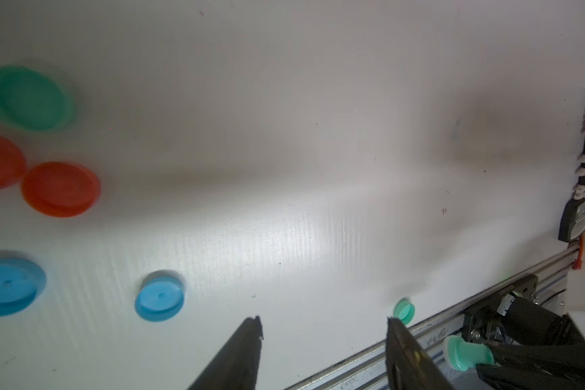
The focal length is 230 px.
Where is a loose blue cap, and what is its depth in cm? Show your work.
Position in the image: (160, 295)
Opposite edges: (151, 280), (169, 318)
Size in pixels = sqrt((169 - 151)^2 + (318 - 280)^2) = 42 px
Physical size ≈ 2.8 cm
Distance = focal length * physical size / size in pixels = 230 * 2.8 / 42 = 15.3 cm
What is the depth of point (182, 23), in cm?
12.5
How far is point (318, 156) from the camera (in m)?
0.178
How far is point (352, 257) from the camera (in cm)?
21.5
